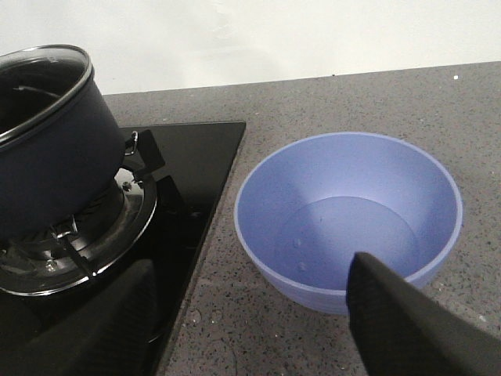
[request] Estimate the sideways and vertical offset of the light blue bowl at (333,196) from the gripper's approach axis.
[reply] Right: 2.9 inches, down: 2.4 inches.
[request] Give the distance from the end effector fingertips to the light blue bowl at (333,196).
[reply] About 9.2 inches.
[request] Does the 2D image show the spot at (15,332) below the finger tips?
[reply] Yes.
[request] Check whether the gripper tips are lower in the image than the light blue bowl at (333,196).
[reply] Yes.
